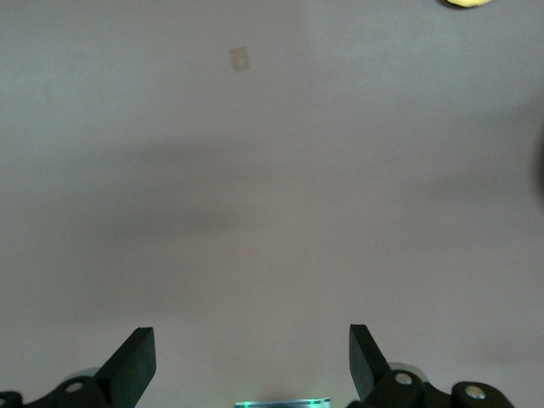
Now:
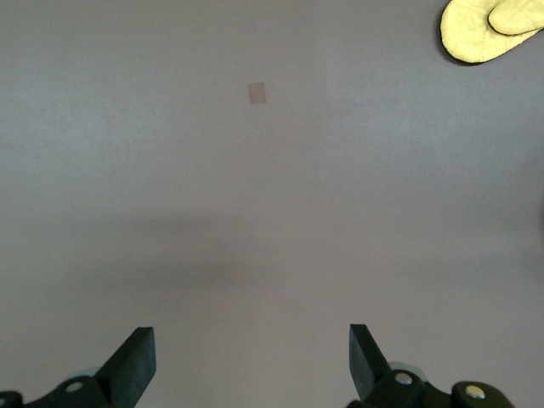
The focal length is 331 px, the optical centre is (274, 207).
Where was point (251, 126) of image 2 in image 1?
[237, 95]
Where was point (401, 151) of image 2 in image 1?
[394, 109]
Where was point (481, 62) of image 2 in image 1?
[478, 5]
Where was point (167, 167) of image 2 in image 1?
[156, 145]
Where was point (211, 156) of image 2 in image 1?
[199, 131]
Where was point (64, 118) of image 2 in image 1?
[39, 103]
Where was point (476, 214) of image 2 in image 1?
[468, 166]
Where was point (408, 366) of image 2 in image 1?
[404, 309]
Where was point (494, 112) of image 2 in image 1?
[490, 59]
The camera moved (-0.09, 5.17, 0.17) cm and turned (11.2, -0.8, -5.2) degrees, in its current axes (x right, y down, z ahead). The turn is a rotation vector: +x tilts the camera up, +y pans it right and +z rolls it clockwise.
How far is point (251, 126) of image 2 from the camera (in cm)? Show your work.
Match in image 1: (237, 95)
Lens distortion: small
Without the rotation = (237, 95) rotated by (-11.2, 0.8, 5.2) degrees = (250, 161)
Parallax in y = 161 - 126 = 35 px
Pixels from centre = 161 - 207 = -46 px
Depth = (focal length · move down - pixels from centre · move ahead) / parallax = (331 · 5.17 - (-46) · 0.17) / 35 = (1711.27 - (-7.82)) / 35 = 1719.09 / 35 = 49.1 cm
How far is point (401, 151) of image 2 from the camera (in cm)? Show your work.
Match in image 1: (394, 109)
Lens distortion: small
Without the rotation = (394, 109) rotated by (-11.2, 0.8, 5.2) degrees = (400, 187)
Parallax in y = 187 - 151 = 36 px
Pixels from centre = 187 - 207 = -20 px
Depth = (focal length · move down - pixels from centre · move ahead) / parallax = (331 · 5.17 - (-20) · 0.17) / 36 = (1711.27 - (-3.4)) / 36 = 1714.67 / 36 = 47.6 cm
